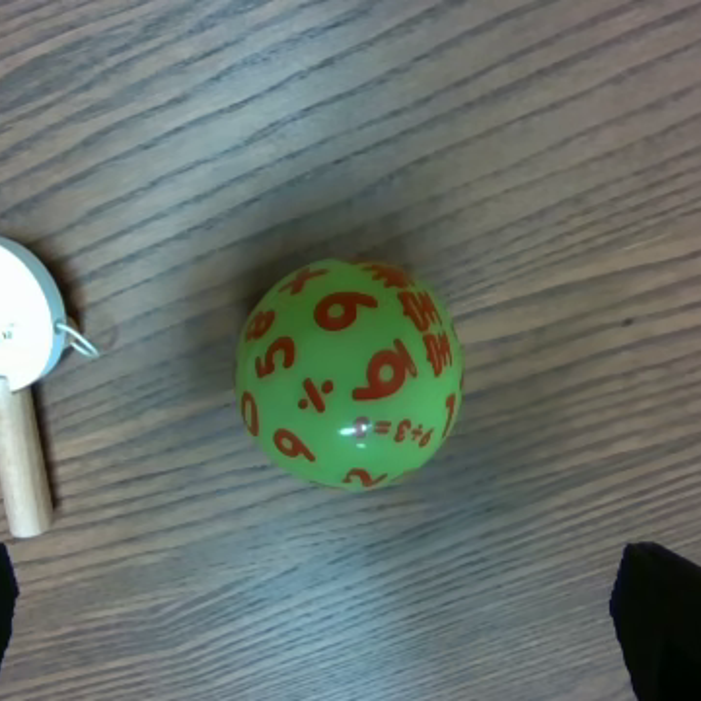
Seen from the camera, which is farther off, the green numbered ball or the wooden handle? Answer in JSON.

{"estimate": "wooden handle"}

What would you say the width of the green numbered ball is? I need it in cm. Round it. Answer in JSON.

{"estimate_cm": 6}

